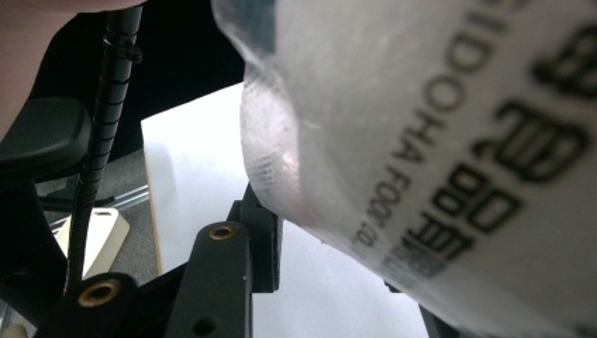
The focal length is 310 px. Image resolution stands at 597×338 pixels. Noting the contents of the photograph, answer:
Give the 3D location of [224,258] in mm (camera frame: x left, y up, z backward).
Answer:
(17, -21, -71)

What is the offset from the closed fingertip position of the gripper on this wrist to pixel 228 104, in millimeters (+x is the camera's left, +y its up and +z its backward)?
(90, 81, -247)

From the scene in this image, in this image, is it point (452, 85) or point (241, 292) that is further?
point (241, 292)

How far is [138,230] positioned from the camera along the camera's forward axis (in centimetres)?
109.4

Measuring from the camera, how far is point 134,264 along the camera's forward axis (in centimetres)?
100.4

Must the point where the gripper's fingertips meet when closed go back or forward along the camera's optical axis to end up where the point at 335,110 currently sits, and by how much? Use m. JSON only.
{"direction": "back", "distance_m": 0.062}

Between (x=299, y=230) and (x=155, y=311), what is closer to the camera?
(x=155, y=311)

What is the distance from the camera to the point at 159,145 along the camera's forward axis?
0.329 metres

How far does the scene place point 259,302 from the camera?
0.676 feet

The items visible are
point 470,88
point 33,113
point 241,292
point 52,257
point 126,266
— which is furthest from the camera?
point 126,266

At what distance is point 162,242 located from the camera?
0.249 meters

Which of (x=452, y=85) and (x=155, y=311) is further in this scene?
(x=155, y=311)

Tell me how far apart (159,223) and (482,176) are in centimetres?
26.9

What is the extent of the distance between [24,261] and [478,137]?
37.4cm

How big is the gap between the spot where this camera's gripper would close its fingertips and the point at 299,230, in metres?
0.130

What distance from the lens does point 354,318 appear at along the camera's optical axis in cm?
18.8

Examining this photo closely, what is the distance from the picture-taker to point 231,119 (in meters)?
0.342

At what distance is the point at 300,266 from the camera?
21.7 centimetres

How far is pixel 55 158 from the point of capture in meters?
0.213

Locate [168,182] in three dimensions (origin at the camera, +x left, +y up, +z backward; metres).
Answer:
(0.125, -0.013, -0.294)

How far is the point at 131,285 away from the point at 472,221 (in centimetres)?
6.7

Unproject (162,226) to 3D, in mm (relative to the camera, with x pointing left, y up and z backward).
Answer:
(116, -49, -261)

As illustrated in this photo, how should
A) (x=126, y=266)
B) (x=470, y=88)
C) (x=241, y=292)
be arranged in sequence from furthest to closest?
1. (x=126, y=266)
2. (x=241, y=292)
3. (x=470, y=88)

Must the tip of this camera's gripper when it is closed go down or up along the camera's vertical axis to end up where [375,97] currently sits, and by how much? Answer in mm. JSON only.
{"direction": "up", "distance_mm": 17}

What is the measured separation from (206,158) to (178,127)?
6.7cm

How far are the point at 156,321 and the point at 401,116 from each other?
6.6 centimetres

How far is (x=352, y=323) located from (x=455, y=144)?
0.579ft
